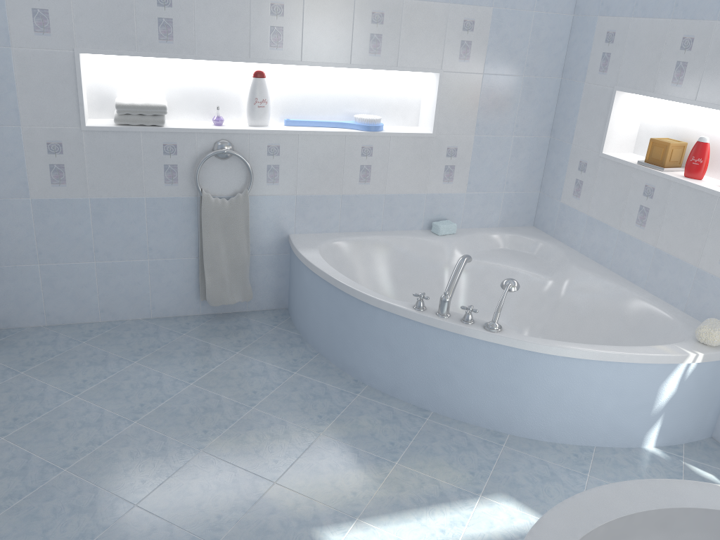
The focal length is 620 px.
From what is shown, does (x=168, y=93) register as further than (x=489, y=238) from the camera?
No

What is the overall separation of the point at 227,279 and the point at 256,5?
135cm

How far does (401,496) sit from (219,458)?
69 centimetres

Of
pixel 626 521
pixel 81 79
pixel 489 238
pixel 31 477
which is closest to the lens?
pixel 626 521

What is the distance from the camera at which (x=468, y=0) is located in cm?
320

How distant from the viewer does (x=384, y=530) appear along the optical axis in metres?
2.07

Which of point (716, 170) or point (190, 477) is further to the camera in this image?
point (716, 170)

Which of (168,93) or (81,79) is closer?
(81,79)

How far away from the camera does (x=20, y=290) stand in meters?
3.05

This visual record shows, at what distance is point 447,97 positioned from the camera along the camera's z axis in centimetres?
337

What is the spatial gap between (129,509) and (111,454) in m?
0.31

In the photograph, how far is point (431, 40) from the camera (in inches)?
127

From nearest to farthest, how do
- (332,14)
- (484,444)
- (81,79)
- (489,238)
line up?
(484,444)
(81,79)
(332,14)
(489,238)

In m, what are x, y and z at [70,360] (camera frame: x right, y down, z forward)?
(-1.34, 0.42, 2.88)

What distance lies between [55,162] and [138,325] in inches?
35.4

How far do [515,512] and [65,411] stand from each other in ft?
5.89

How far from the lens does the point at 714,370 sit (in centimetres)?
253

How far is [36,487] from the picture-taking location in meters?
2.13

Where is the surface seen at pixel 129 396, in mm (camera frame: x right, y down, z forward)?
(-984, 538, 2656)

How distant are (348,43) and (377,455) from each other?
1969 millimetres

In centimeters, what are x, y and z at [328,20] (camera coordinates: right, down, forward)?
(-15, -121, 303)

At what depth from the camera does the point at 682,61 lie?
108 inches

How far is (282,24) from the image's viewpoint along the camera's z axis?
2.96m
